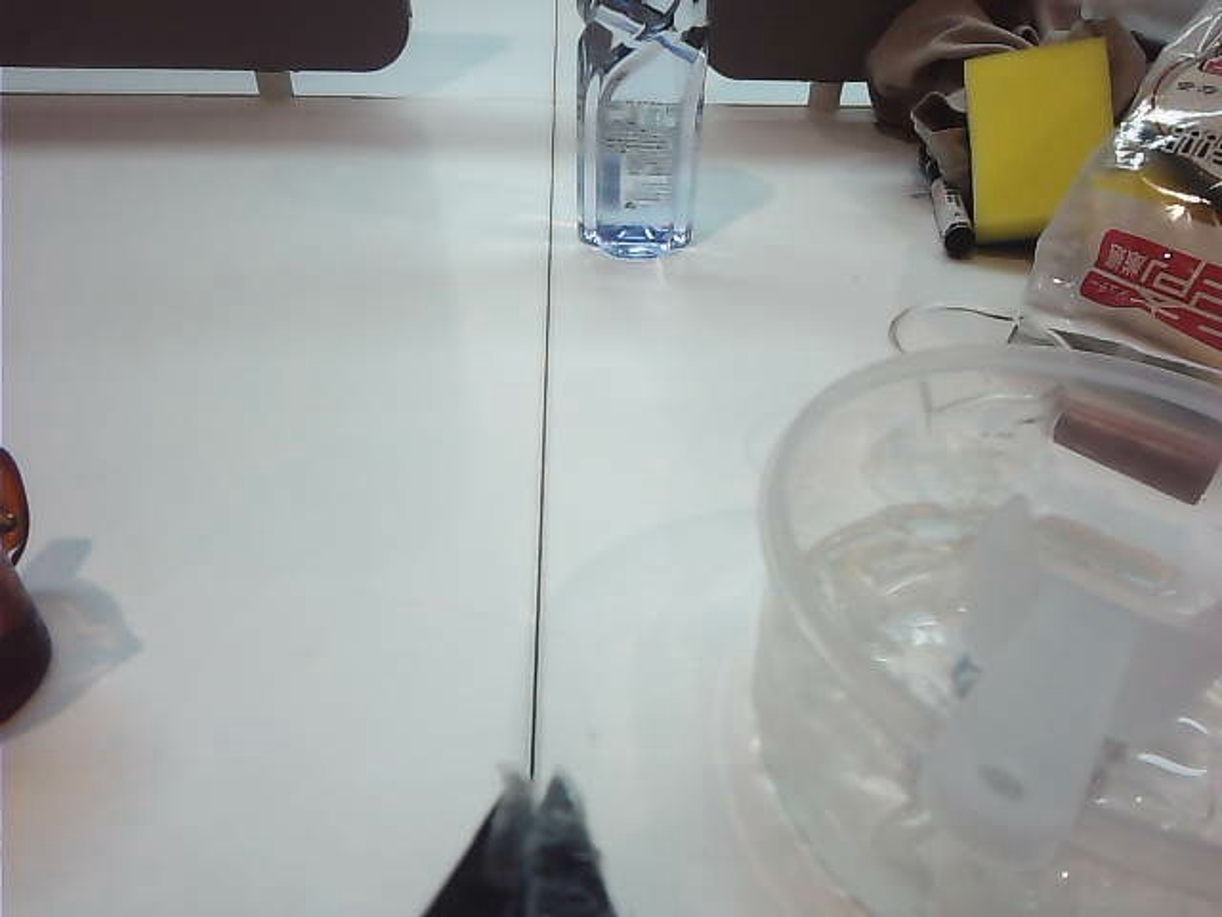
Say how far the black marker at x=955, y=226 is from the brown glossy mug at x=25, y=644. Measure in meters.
0.44m
